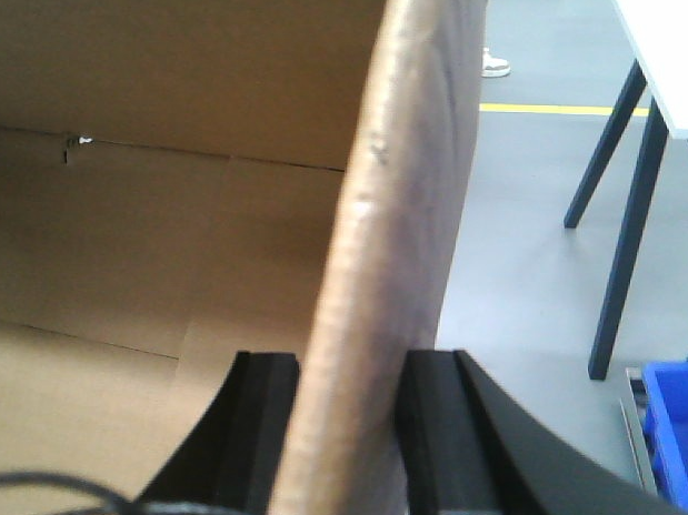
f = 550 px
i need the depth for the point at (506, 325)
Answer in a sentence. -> In camera coordinates, the point at (506, 325) has a depth of 124.8 cm.
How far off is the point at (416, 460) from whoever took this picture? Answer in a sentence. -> The distance from the camera to the point at (416, 460) is 8.5 cm.
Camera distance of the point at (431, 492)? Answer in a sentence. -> Seen from the camera, the point at (431, 492) lies at a depth of 7.5 cm.
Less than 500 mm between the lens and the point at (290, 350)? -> Yes.
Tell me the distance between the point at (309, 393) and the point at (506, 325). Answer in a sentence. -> The point at (309, 393) and the point at (506, 325) are 123.6 cm apart.
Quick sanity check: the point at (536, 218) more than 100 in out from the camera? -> No.
